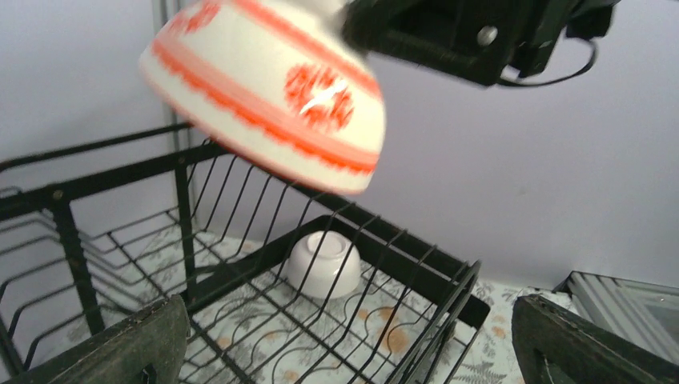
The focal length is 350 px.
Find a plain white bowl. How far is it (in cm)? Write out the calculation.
Pixel: (323, 264)
Opposite edges: (287, 264), (359, 264)
Apparent size = 359 - 287 = 72 px
Real size: about 10.2 cm
Depth = focal length * real size / apparent size = 350 * 10.2 / 72 = 49.6 cm
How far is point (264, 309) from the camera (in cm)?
47.7
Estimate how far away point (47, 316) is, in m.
0.38
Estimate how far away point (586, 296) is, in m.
0.60
